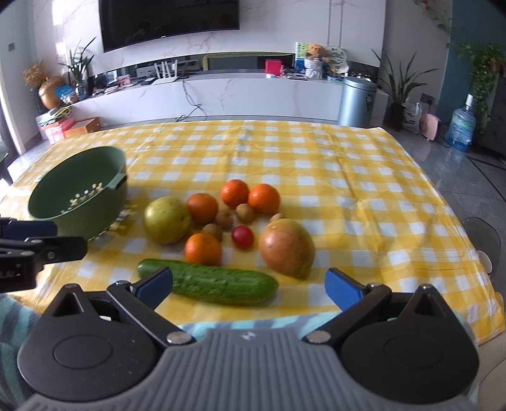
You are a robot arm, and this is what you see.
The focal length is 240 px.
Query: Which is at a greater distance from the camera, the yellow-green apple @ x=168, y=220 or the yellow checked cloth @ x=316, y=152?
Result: The yellow checked cloth, it's more distant.
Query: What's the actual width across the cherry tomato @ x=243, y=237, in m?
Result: roughly 0.027 metres
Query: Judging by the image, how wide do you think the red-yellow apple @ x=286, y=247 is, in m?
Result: I'd put it at 0.064 metres.
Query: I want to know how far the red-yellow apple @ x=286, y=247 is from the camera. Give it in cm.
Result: Around 24.5 centimetres.
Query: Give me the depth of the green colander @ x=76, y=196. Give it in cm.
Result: 37.6 centimetres or so.
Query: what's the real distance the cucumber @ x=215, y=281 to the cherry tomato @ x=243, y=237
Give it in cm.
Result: I get 8.0 centimetres.
